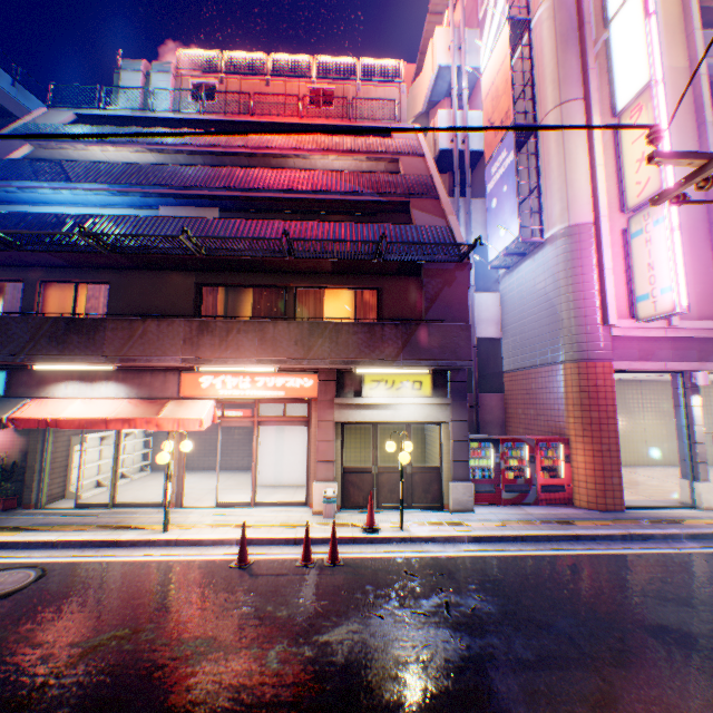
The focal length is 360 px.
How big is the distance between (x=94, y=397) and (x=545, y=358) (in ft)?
48.1

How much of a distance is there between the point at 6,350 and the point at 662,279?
1802 cm

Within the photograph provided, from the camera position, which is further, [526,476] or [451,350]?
[526,476]

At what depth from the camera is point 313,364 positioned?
32.2 ft

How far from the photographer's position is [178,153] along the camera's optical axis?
14.9m

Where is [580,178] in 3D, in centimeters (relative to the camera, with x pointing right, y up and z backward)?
(749, 593, -1189)

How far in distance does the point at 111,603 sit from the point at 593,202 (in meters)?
16.1

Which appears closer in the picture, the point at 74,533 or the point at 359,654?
the point at 359,654

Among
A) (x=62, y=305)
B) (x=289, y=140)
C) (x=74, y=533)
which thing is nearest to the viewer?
(x=74, y=533)

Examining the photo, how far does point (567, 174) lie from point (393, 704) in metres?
14.6

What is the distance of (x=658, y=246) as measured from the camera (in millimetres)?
10180

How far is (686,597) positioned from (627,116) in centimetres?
1323

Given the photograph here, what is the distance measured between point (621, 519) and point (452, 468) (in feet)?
15.2

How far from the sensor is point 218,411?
54.4ft

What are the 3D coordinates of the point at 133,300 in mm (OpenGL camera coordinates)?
(-6956, 1752, -11102)

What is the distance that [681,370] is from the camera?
1143cm

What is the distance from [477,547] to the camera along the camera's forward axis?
8391 mm

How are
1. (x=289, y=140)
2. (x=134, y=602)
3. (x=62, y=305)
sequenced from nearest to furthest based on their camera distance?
(x=134, y=602), (x=62, y=305), (x=289, y=140)

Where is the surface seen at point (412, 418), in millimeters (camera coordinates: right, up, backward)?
(1679, -1845, -10641)

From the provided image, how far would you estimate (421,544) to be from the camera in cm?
855

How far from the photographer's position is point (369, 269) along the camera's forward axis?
437 inches

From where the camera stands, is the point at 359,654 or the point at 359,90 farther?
the point at 359,90

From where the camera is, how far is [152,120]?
677 inches
